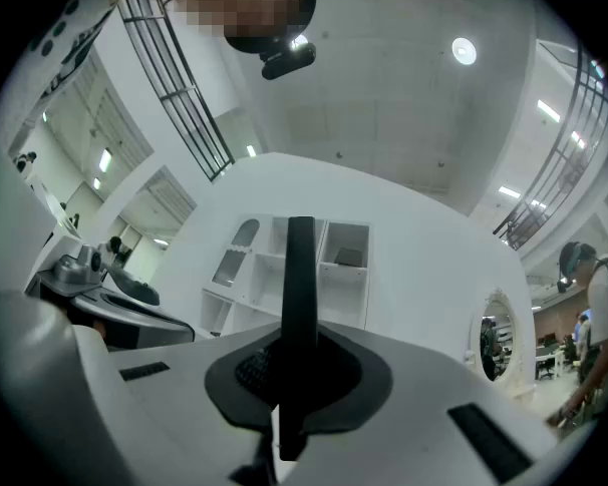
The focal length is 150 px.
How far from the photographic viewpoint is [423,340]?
72.8 centimetres

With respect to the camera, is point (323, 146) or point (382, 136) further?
point (323, 146)

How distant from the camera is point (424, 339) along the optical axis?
72.9 cm

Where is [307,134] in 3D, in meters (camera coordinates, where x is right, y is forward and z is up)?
(0.082, 2.967, 2.414)

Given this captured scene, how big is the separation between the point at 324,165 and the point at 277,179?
71.3 centimetres

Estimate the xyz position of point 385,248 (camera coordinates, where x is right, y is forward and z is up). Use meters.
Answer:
(0.656, 1.138, -0.041)

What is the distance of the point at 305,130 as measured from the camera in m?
2.905

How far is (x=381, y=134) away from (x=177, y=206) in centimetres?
423.9

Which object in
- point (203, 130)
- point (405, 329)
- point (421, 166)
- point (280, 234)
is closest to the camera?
point (405, 329)

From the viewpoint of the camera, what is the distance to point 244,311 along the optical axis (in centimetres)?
90.3

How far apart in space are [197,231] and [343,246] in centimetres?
179.9

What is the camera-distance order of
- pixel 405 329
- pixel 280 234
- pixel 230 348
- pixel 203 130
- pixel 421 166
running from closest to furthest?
1. pixel 230 348
2. pixel 405 329
3. pixel 280 234
4. pixel 203 130
5. pixel 421 166

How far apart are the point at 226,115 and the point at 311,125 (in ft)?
7.080

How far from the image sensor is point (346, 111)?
2356 mm

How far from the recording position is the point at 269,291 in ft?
3.606

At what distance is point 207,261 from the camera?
1.406m

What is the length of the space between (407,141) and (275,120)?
288.1 centimetres

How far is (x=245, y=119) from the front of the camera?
295.3cm

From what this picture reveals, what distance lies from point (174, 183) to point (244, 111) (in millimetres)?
2414

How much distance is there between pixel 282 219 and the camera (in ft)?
3.854

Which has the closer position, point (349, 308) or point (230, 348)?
point (230, 348)

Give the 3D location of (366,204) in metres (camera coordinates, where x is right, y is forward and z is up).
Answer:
(0.636, 1.456, 0.386)

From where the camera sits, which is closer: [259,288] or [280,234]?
[259,288]
